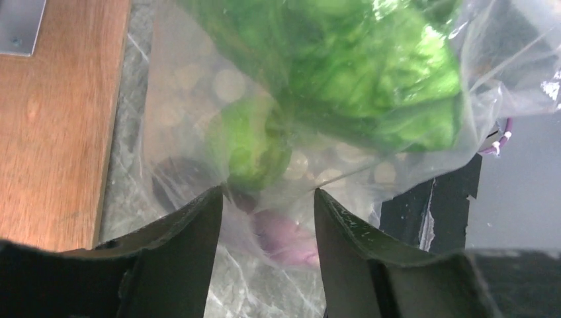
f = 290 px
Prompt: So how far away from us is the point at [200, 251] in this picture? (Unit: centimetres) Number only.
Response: 10.9

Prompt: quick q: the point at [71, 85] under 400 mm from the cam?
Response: yes

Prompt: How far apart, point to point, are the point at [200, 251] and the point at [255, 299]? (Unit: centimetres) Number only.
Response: 14.2

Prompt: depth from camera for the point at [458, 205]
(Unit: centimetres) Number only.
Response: 32.1

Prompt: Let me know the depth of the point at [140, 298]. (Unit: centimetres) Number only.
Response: 6.3

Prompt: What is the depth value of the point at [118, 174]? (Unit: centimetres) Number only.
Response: 23.2

